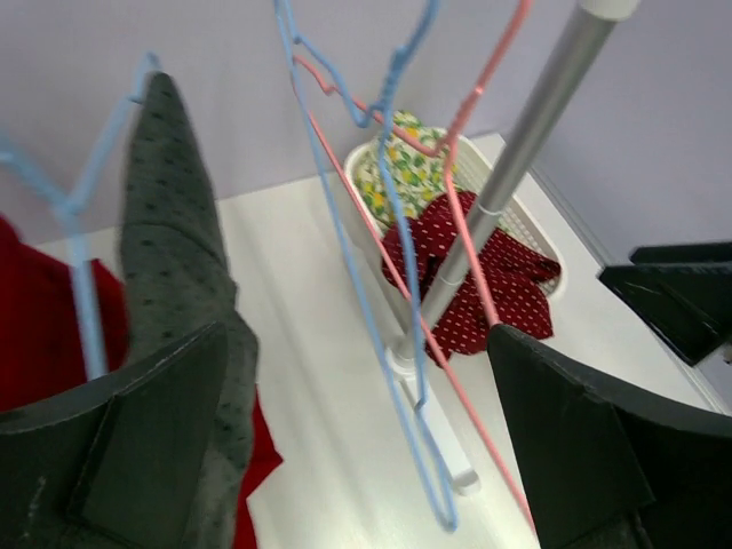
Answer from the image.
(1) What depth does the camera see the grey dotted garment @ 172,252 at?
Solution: I'd estimate 284 millimetres.
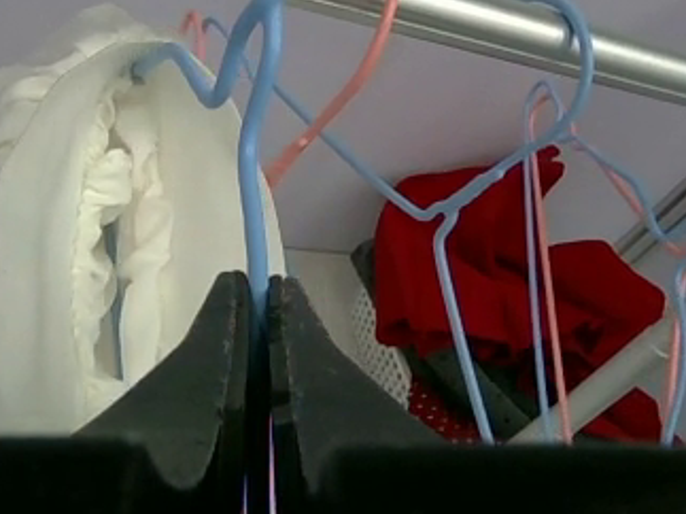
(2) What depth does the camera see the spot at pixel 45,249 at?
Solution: I'd estimate 206 millimetres.
